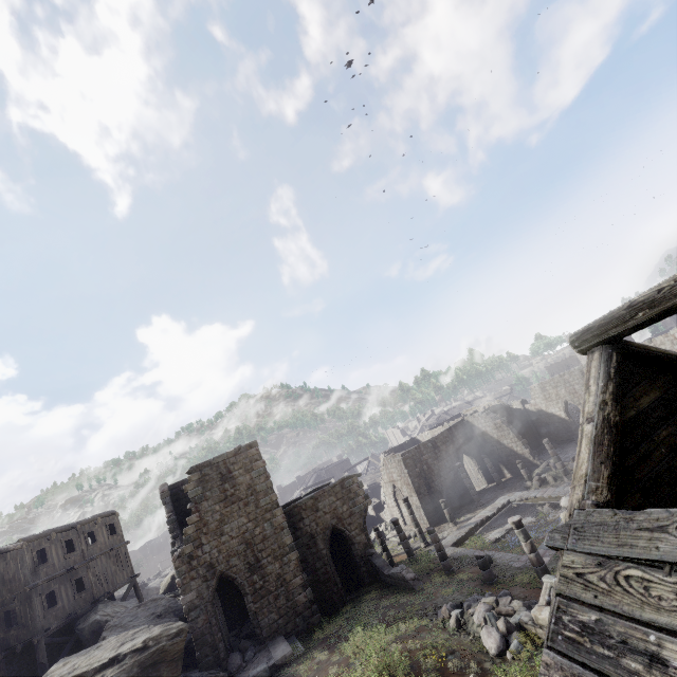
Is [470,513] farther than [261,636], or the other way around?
[470,513]

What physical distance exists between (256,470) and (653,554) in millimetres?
20303

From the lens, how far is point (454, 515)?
3147 centimetres

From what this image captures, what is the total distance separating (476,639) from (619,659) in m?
13.3

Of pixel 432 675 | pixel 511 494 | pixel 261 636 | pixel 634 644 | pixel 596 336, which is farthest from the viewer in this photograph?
pixel 511 494

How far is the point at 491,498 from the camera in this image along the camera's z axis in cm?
3136

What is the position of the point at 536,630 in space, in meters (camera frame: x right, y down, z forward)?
(6.96, 10.27, 11.88)

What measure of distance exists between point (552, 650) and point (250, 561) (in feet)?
63.4

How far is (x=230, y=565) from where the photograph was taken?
1822 cm

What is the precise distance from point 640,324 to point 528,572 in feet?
59.4

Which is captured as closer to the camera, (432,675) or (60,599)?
(432,675)

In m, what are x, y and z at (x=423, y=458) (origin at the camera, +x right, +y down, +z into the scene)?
(8.49, 11.97, 33.75)

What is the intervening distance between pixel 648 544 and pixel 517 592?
16.9 meters

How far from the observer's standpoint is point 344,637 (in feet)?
51.0

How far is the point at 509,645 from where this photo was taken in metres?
11.9

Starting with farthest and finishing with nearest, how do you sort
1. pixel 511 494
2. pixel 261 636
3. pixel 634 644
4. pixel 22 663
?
pixel 511 494
pixel 22 663
pixel 261 636
pixel 634 644

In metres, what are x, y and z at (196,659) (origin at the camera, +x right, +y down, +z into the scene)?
(-7.40, 16.70, 17.61)

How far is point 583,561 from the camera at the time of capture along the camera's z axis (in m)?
3.39

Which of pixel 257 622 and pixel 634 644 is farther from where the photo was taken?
pixel 257 622

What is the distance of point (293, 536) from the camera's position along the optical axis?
68.3 ft

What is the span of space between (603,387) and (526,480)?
30.6m

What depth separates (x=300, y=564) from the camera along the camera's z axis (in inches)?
764

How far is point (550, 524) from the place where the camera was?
2225 cm
